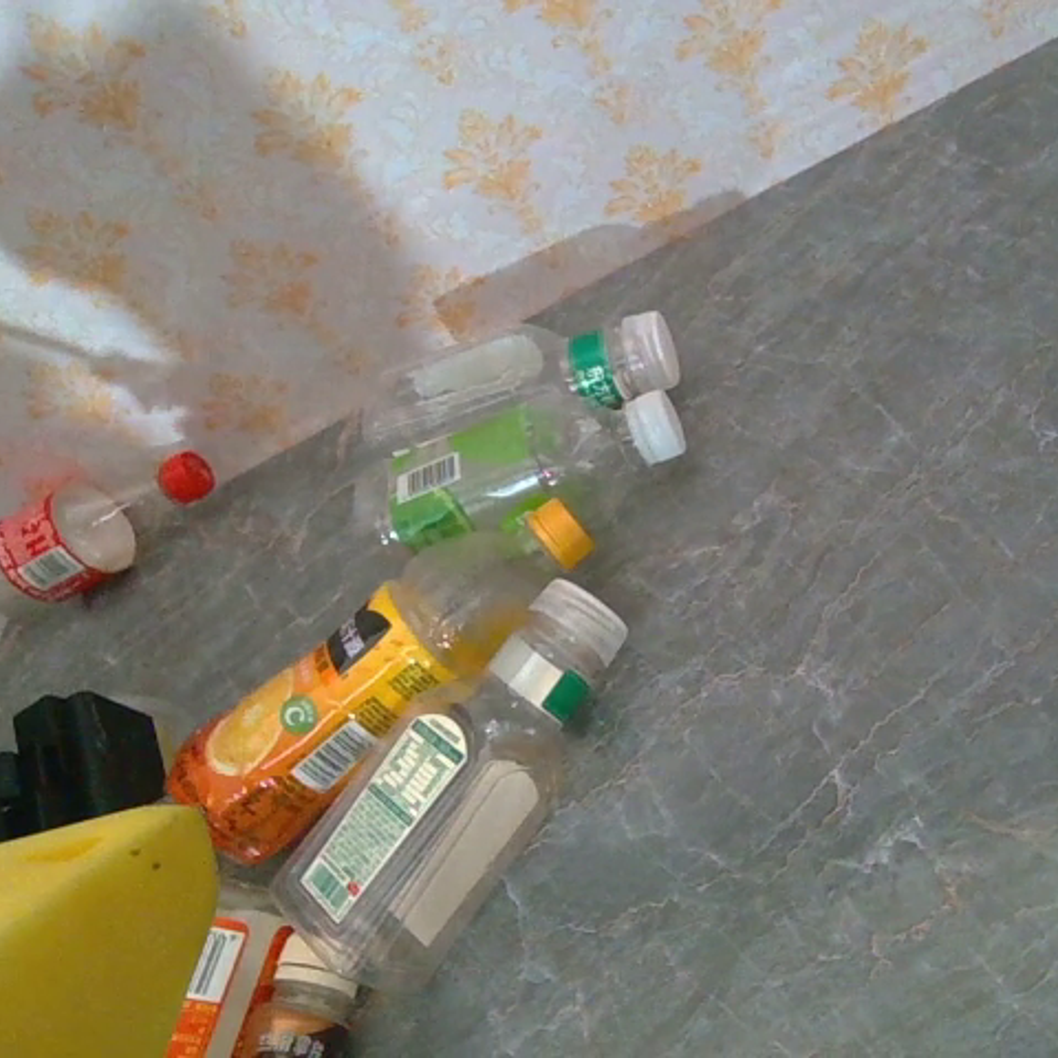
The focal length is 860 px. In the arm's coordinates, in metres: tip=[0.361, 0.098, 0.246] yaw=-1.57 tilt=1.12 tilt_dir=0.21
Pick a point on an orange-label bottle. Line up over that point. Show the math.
Orange-label bottle: pixel (265, 765)
Where the gripper would land: (935, 1032)
Error right in the image: about -0.239 m
Error up in the image: about 0.097 m
Image right, in the arm's axes = (cos(yaw), sin(yaw)) = (cos(-1.57), sin(-1.57)) = (0.001, -1.000)
Image up, in the arm's axes = (-sin(yaw), cos(yaw)) = (1.000, 0.001)
Move = error right * image right + error up * image up = -0.239 * (0.001, -1.000) + 0.097 * (1.000, 0.001) = (0.097, 0.239) m
Goal = tip + move = (0.361, 0.098) + (0.097, 0.239) = (0.458, 0.337) m
Length of the move = sqrt(0.097^2 + 0.239^2) = 0.258 m
Lined up already (within 0.02 m)? 0.258 >= 0.02, so no
